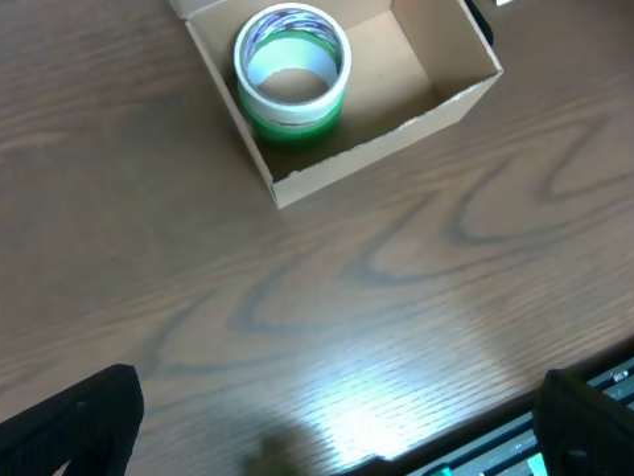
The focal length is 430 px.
Query: With the gripper held still, toward which side of the image should the box located at (425, 70) be moved to come in line with it?
Result: left
Query: in the image, relative to the box located at (425, 70), is the white tape roll left or right?
Result: left
